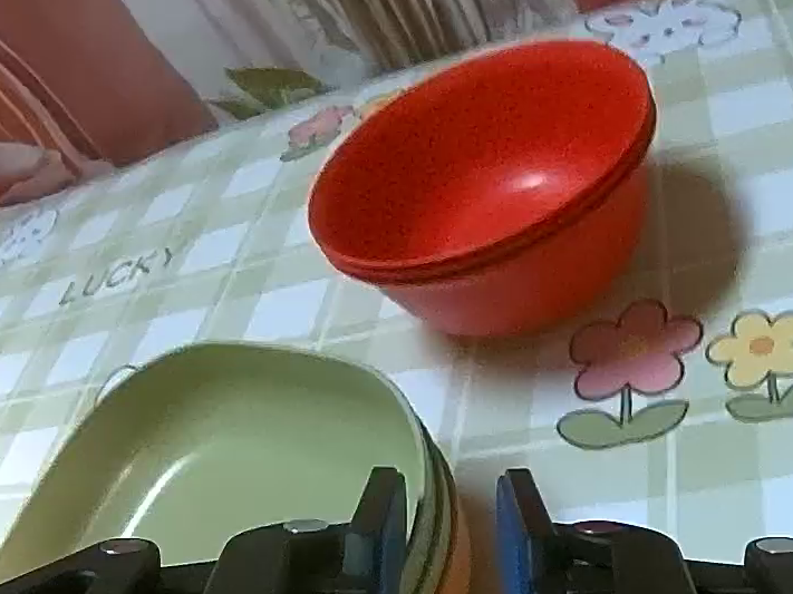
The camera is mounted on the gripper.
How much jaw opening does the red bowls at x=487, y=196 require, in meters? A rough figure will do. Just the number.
0.10

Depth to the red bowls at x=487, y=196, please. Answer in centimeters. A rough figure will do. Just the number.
31

